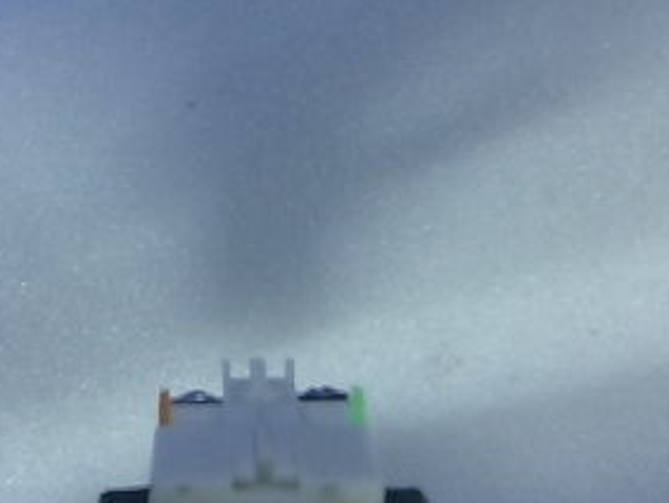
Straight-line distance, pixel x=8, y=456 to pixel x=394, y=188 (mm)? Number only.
103
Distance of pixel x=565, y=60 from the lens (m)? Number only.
0.225
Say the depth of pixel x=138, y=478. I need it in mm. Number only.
245
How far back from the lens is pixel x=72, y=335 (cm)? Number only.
23.3
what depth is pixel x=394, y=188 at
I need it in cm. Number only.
23.1
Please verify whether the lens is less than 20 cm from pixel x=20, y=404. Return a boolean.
False
